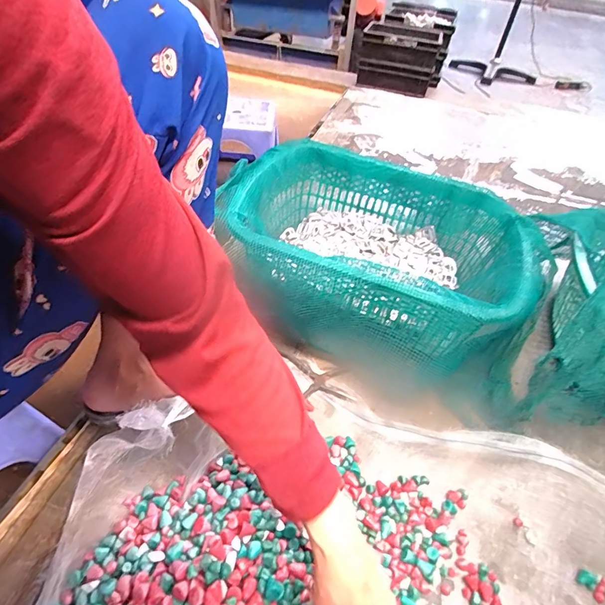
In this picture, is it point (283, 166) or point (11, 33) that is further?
point (283, 166)

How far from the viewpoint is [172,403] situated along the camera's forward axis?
1.431ft

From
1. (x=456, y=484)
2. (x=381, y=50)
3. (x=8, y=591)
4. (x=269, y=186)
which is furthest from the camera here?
(x=381, y=50)

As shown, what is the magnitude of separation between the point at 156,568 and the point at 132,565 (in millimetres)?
29

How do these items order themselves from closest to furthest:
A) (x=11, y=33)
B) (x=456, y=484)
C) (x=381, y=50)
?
(x=11, y=33), (x=456, y=484), (x=381, y=50)

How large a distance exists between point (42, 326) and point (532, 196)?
1349 millimetres

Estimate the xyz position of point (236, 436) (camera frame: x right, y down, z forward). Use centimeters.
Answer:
(-5.2, 10.5, 30.2)

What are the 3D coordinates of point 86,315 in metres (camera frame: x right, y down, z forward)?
(-0.212, 0.013, 0.381)

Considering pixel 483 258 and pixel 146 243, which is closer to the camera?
pixel 146 243

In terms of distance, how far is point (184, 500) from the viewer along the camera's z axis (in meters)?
0.43

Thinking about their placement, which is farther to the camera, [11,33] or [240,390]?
[240,390]

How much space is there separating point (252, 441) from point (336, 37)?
2.28 metres

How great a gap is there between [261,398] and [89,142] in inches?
7.93

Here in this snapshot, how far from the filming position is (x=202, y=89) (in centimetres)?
30.6

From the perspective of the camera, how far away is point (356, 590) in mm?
293

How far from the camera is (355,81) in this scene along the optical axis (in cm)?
184.7

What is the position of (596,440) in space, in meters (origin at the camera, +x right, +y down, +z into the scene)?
(0.426, 0.200, 0.559)

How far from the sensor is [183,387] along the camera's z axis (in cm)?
30.3

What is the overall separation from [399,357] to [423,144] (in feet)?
3.28

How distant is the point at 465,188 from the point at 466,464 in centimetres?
47.3

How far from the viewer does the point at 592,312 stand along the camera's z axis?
0.52 metres

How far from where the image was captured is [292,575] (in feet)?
1.23

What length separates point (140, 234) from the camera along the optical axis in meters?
0.22
